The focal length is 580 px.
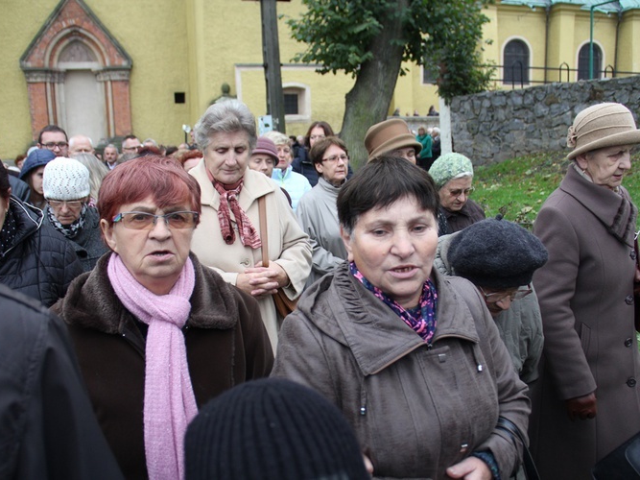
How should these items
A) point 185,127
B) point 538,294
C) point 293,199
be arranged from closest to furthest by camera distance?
point 538,294, point 293,199, point 185,127

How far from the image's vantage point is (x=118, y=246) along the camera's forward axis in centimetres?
212

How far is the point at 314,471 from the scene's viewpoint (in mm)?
1002

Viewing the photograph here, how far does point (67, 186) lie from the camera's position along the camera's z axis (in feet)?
11.7

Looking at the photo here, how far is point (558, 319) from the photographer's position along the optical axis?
2.78 meters

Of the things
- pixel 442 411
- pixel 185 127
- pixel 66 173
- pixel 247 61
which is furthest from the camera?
pixel 247 61

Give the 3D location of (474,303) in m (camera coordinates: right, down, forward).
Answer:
(0.54, 0.22, 2.04)

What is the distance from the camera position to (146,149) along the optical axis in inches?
277

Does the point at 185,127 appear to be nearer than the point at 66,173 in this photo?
No

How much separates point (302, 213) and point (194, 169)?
1.03 meters

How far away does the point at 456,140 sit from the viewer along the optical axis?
1664 centimetres

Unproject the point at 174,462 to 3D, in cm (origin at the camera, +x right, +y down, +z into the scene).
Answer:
(-48, 74, 195)

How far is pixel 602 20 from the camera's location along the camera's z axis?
29.9 meters

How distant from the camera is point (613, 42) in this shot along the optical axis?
30449mm

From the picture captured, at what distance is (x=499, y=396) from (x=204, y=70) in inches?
787

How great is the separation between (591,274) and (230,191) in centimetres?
190

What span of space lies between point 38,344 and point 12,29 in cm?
2374

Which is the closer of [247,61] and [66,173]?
[66,173]

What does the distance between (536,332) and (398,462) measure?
1179mm

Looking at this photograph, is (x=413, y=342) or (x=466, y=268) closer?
(x=413, y=342)

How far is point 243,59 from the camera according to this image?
20.8 meters

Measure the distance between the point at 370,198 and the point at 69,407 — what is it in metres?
1.15

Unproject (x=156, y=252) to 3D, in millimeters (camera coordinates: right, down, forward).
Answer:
(-577, 42, 2071)
